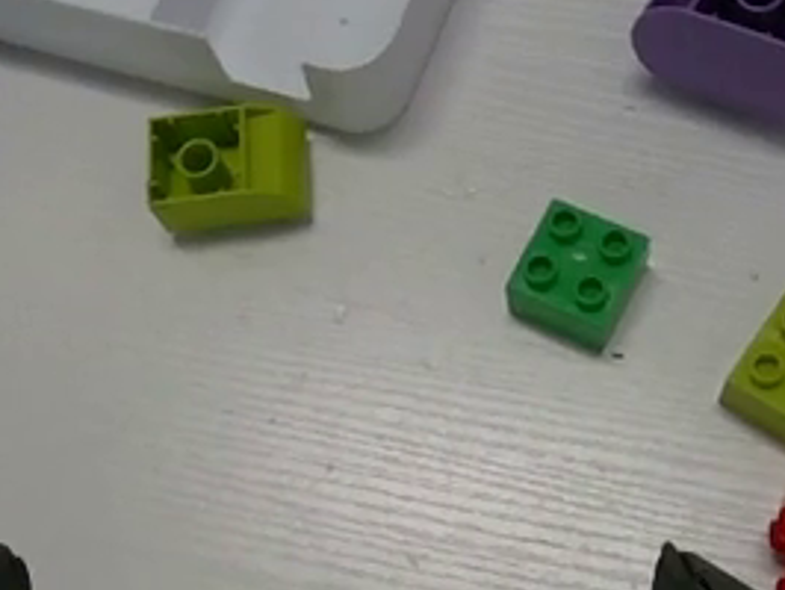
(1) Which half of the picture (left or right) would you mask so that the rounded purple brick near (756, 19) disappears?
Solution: right
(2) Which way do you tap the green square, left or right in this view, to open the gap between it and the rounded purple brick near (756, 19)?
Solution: left
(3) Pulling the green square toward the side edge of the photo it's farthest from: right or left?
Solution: left
